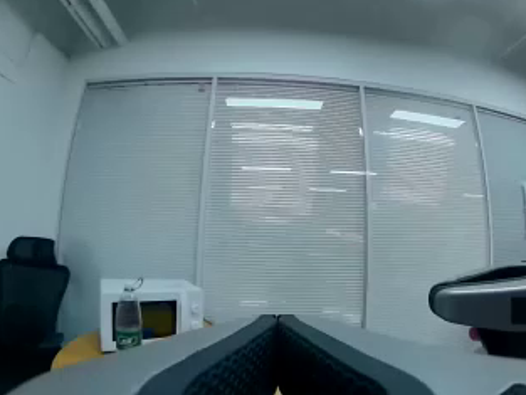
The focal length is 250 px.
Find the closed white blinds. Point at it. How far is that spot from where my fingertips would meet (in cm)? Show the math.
Where the fingertips would meet: pixel (287, 309), depth ~ 11.0 cm
Closed white blinds: pixel (283, 200), depth ~ 163.9 cm
Ahead = object depth - fingertip depth = 163.9 - 11.0 = 152.9 cm
Right of the fingertips ~ 7.8 cm
Down from the fingertips ~ -0.1 cm
Distance = sqrt(ahead**2 + right**2 + down**2) = sqrt(152.9**2 + 7.8**2 + (-0.1)**2) = 153.1 cm
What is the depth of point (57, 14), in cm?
141.8
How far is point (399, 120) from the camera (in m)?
1.774
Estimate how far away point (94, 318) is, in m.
1.450
